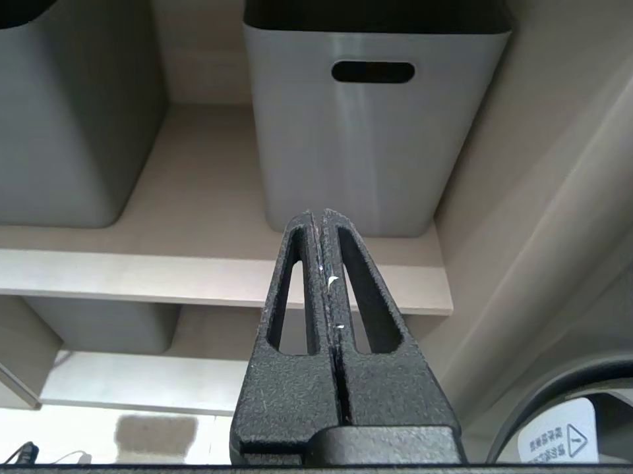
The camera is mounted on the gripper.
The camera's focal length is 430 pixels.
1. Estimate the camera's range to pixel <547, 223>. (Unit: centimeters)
36.2 centimeters
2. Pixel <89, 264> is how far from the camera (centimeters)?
56.5 centimeters
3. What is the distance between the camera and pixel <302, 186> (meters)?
0.537 meters
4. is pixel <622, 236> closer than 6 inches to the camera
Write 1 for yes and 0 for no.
0
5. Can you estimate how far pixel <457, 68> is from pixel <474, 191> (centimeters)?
14.5 centimeters
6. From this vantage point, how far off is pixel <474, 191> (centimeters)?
49.5 centimeters
